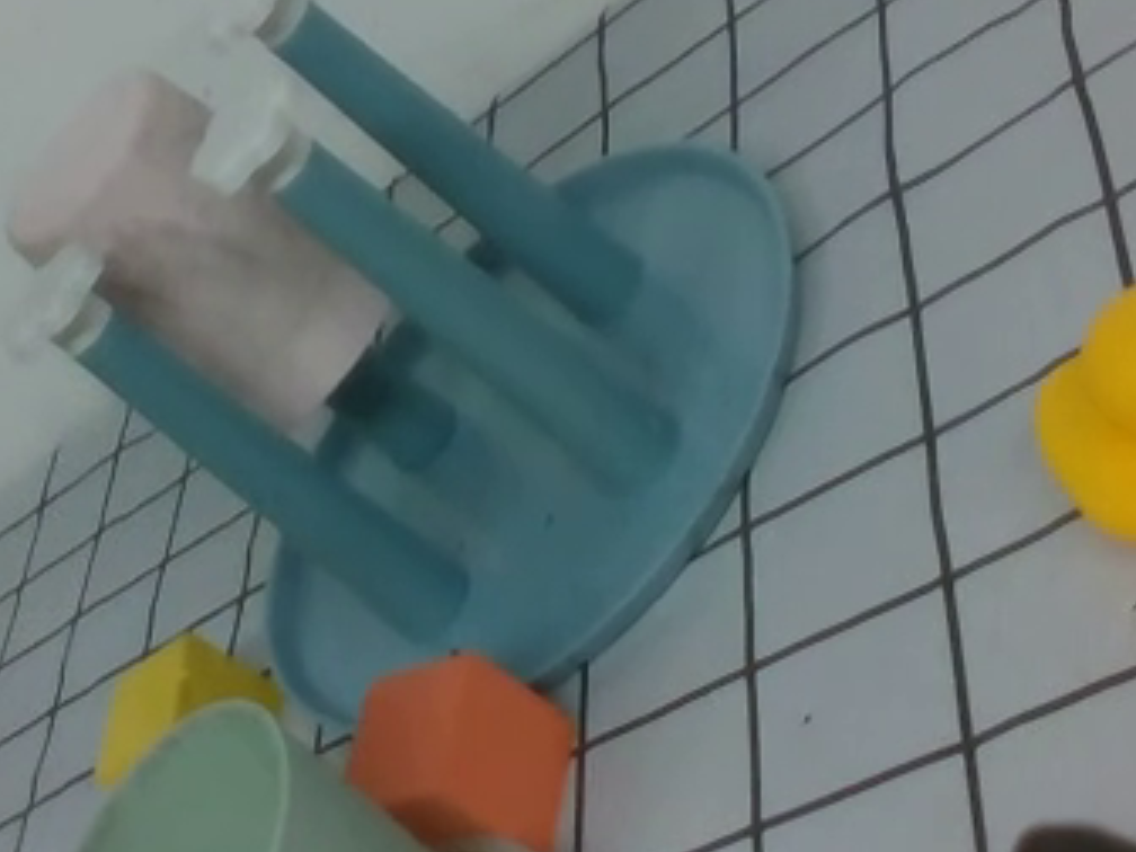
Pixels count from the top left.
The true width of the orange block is 4 centimeters.
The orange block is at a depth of 40 centimeters.
